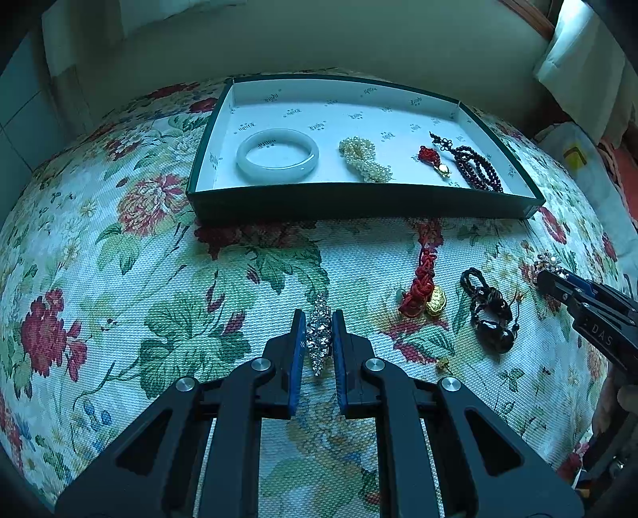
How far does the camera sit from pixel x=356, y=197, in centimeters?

The distance from the camera to pixel x=356, y=197 is 15.0 centimeters.

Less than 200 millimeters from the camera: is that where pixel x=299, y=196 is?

Yes

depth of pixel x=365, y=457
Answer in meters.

From the viewpoint of this photo, pixel x=365, y=457 is 0.095 meters away.

